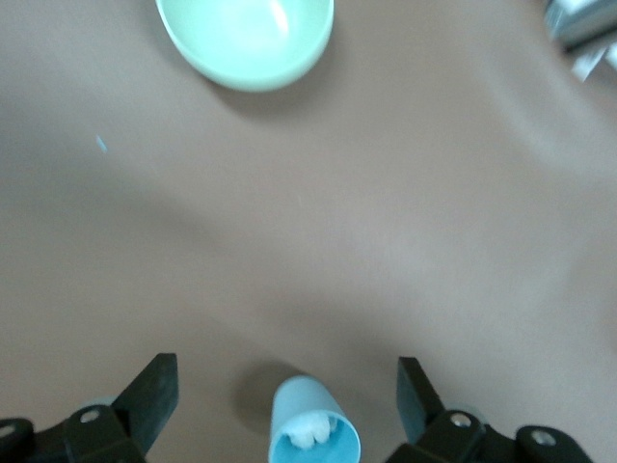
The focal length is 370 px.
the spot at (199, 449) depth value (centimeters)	36.9
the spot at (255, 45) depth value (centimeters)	32.3
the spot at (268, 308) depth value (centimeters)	36.5
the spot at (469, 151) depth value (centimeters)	38.1
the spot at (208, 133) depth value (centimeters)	33.9
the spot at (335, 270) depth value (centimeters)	37.2
